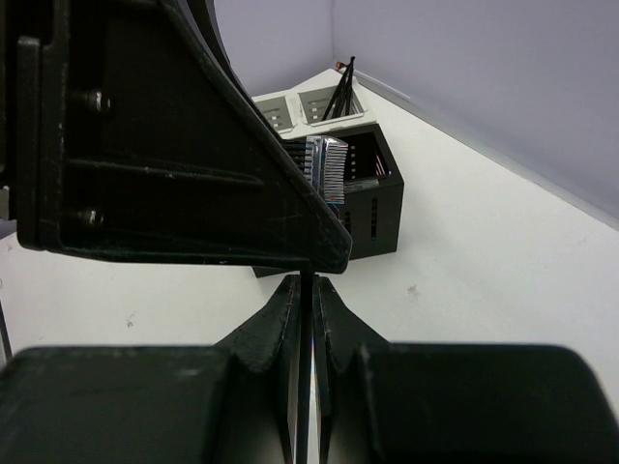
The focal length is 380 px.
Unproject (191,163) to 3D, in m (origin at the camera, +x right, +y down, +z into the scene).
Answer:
(-0.031, -0.018, 0.103)

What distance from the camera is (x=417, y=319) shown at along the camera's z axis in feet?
1.443

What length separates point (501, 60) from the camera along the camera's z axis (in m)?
0.528

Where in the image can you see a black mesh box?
[372, 198]

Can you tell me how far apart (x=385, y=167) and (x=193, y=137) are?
1.139 feet

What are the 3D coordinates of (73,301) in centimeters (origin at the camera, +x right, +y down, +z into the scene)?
(-31.5, 9.6, 51.0)

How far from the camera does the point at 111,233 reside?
0.339ft

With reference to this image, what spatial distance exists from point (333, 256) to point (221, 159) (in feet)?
0.146

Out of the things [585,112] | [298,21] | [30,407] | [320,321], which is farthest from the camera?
[298,21]

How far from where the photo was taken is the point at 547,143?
0.540m

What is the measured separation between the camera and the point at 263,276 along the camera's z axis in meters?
0.501

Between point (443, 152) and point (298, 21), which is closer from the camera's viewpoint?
point (443, 152)

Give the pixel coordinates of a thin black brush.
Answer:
(306, 387)

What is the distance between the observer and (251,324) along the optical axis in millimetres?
93

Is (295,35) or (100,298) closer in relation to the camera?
(100,298)

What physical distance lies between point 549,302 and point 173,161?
0.468m

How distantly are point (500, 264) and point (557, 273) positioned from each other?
0.064 meters

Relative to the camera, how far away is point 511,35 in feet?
1.632

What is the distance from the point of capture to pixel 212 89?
0.323 feet
